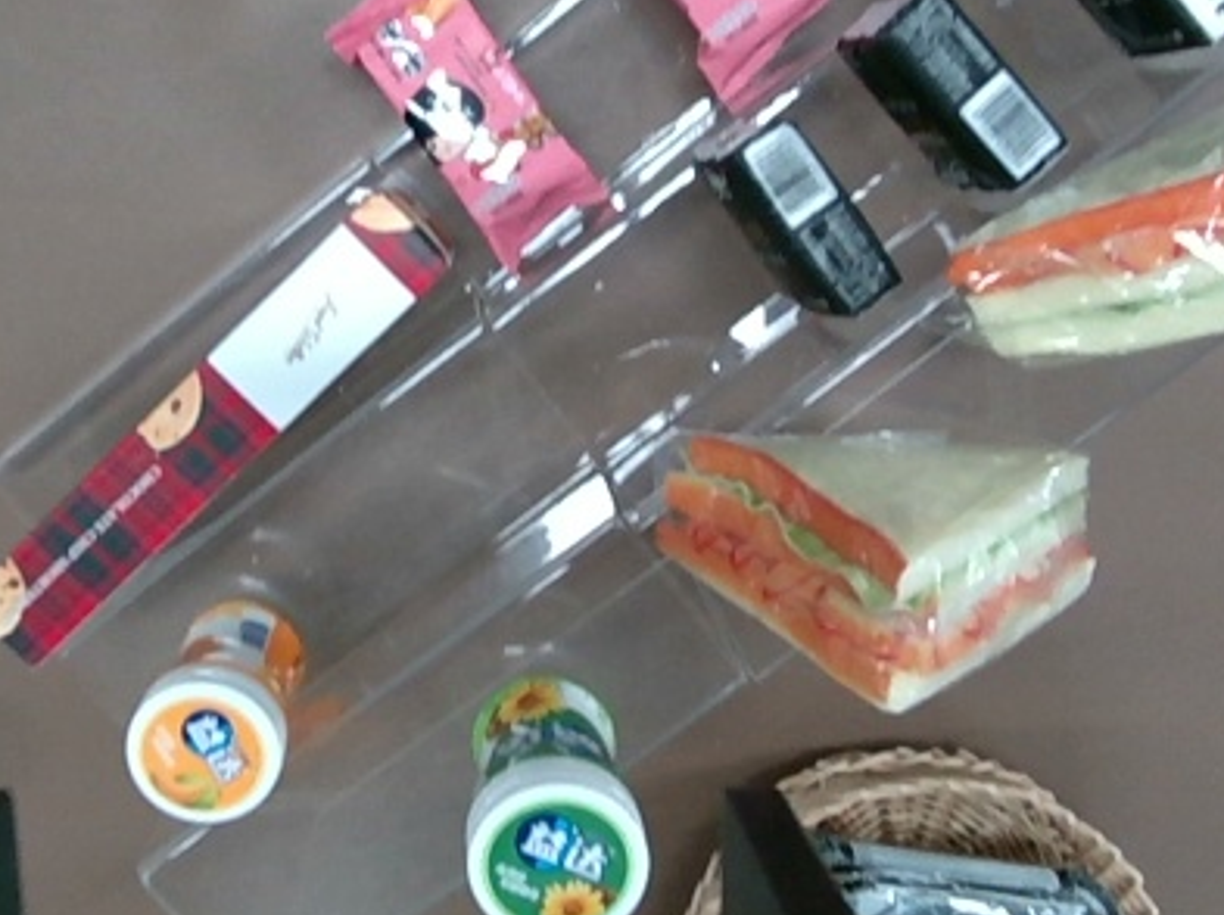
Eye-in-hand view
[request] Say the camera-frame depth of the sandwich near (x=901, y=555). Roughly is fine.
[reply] 0.31 metres.
